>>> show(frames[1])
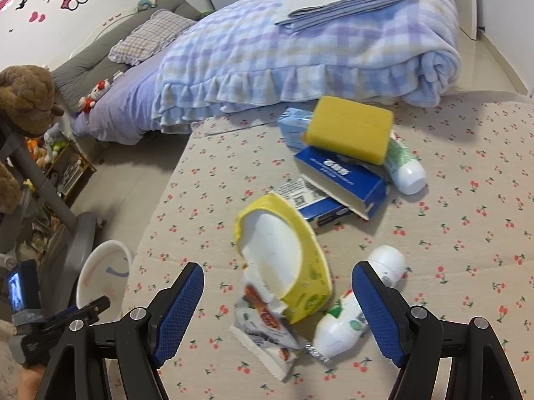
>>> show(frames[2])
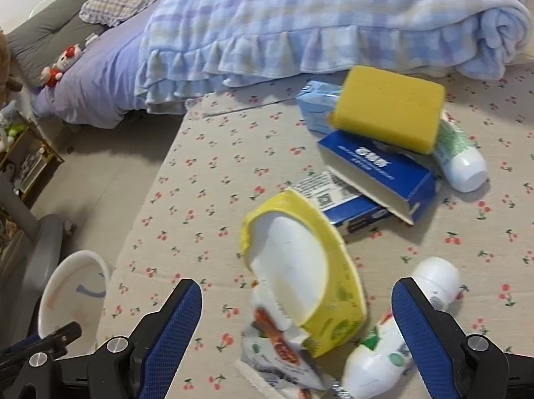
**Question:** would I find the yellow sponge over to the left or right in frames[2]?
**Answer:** Right.

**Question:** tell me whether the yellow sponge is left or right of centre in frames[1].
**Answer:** Right.

